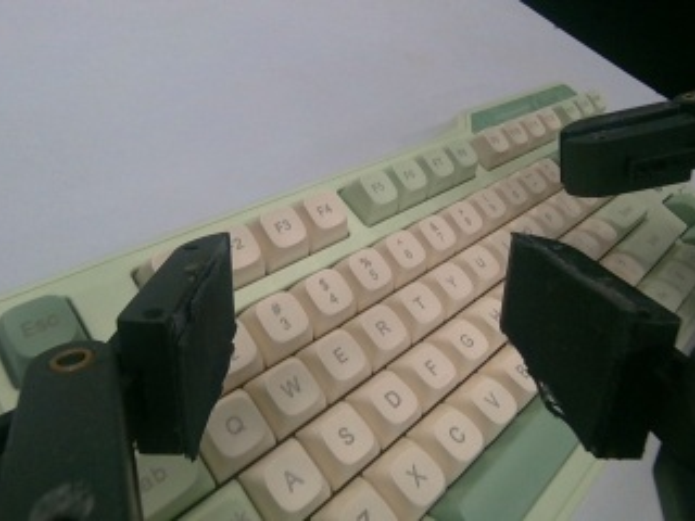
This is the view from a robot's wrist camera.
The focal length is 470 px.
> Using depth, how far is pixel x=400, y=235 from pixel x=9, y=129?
approx. 174 millimetres
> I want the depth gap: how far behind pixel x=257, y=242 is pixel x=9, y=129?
approx. 43 millimetres
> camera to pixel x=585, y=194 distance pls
approx. 183 millimetres
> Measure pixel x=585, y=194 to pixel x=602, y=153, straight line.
approx. 17 millimetres
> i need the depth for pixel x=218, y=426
approx. 115 millimetres
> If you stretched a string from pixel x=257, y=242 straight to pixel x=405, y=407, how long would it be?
approx. 69 millimetres
